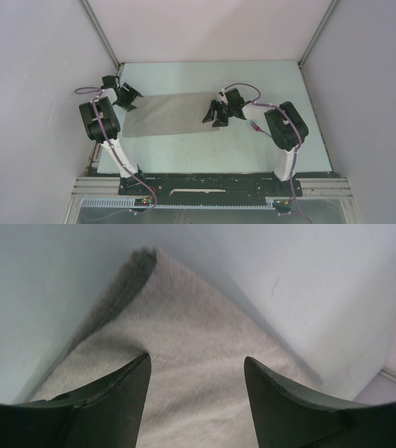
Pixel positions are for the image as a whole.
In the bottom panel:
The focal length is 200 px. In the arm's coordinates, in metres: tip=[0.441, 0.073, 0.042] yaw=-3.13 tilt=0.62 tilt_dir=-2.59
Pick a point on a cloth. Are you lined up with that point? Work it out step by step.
Cloth: at (187, 364)
Spot straight below the gripper: (182, 345)
Gap right in the image ≈ 0.004 m
Gap up in the image ≈ -0.024 m
Image right, in the arm's axes = (cos(yaw), sin(yaw)) = (cos(-3.13), sin(-3.13)) = (-1.000, -0.012)
Image up, in the arm's axes = (-sin(yaw), cos(yaw)) = (0.012, -1.000)
Move = gap right × image right + gap up × image up = 0.004 × (-1.000, -0.012) + (-0.024) × (0.012, -1.000) = (-0.004, 0.024) m
Target = tip + move = (0.441, 0.073) + (-0.004, 0.024) = (0.437, 0.097) m
Length of the move = √((-0.004)² + 0.024²) = 0.024 m
Lined up (within 0.02 m)? 0.024 ≥ 0.02, so no
